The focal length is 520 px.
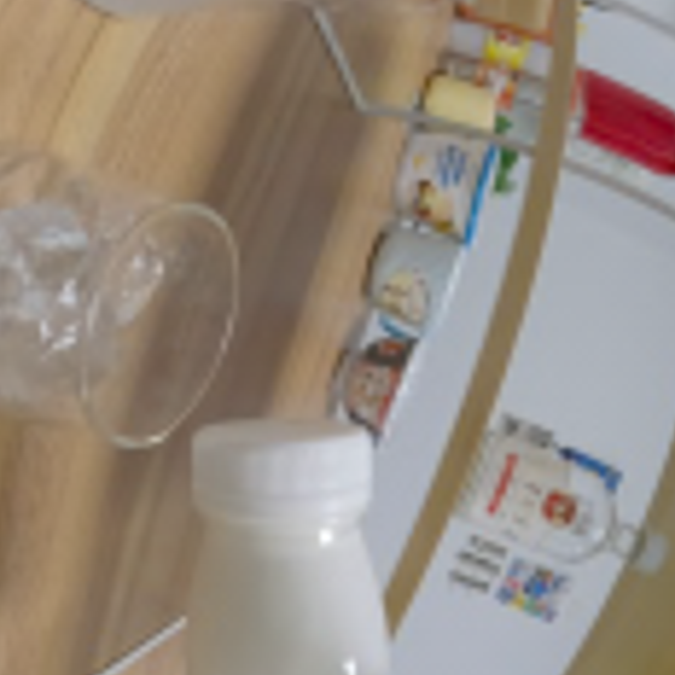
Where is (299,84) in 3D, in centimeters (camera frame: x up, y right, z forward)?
(16.8, -1.9, 30.2)

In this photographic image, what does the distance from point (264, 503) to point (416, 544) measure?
100 millimetres

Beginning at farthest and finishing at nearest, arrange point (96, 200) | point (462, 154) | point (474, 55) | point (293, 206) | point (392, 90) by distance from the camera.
point (474, 55)
point (462, 154)
point (392, 90)
point (293, 206)
point (96, 200)

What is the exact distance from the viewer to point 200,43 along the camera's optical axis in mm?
201

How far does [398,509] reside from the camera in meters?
1.94

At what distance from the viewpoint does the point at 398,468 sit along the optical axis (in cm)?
196.8

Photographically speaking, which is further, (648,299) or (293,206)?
(648,299)

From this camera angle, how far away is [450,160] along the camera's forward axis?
1.859 ft

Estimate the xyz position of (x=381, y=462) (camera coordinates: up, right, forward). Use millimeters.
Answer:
(-492, 180, 1984)

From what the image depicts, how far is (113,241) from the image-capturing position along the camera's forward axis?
97 millimetres

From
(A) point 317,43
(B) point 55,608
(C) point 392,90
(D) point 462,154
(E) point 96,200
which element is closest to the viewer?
(E) point 96,200

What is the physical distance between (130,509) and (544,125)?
284 mm

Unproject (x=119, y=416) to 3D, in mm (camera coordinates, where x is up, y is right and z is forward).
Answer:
(-20, -59, 127)

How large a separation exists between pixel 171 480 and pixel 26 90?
0.25 metres

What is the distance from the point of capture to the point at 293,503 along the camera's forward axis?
8.5 centimetres

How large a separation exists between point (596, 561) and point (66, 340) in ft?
7.15

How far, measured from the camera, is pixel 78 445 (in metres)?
0.21

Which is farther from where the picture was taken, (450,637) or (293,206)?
(450,637)

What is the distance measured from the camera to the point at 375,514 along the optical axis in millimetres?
1962

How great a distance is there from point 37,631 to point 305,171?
0.34 metres

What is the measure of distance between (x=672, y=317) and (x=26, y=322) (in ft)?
7.44

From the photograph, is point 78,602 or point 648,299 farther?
point 648,299

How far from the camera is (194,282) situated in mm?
144
